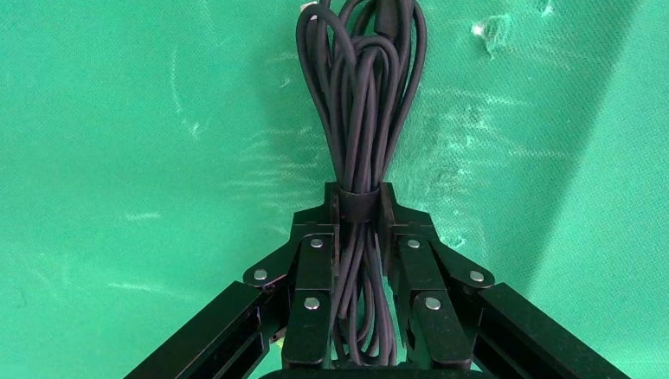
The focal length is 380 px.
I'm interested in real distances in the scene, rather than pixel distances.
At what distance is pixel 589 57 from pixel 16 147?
10.62 inches

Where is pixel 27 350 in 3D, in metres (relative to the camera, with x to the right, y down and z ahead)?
(-0.184, 0.097, 0.226)

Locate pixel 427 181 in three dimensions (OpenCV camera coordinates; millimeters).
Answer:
(43, -4, 172)

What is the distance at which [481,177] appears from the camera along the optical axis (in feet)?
0.556

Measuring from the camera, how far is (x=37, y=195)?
195 mm

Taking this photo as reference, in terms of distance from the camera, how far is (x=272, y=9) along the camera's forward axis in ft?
0.524

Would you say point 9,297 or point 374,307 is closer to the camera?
point 374,307

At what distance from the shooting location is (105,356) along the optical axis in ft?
0.724

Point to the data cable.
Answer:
(358,89)

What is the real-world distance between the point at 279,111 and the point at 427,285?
10.6cm

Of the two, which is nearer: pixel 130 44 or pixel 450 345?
pixel 450 345

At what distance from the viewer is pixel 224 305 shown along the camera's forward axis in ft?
0.314

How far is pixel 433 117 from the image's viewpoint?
0.539ft

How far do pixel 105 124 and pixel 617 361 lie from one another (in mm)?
280

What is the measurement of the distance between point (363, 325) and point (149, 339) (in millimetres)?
129

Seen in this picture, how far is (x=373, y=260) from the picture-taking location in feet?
0.521

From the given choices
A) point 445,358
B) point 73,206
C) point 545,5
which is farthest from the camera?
point 73,206

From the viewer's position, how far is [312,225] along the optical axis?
0.444ft
